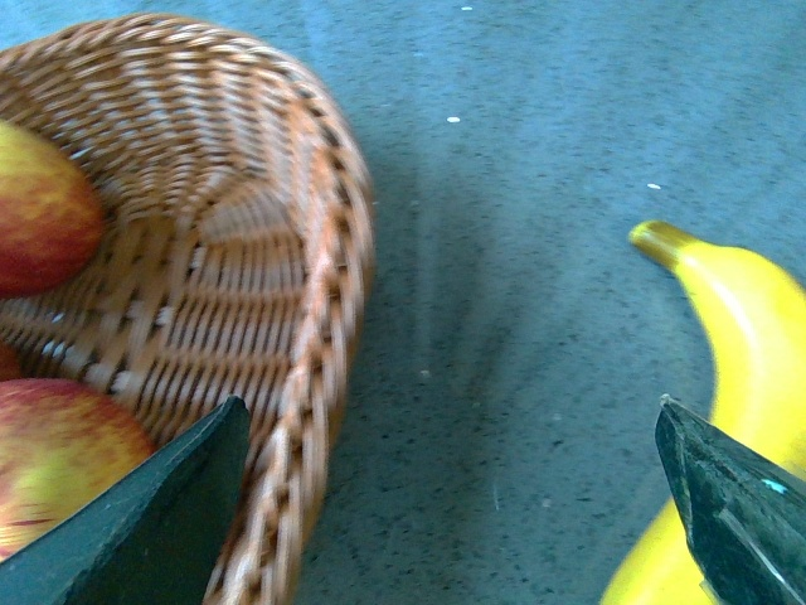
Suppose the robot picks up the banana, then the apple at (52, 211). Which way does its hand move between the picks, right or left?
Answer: left
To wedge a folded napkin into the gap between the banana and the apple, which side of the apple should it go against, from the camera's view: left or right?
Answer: right
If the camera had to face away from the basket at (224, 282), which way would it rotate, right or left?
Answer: right
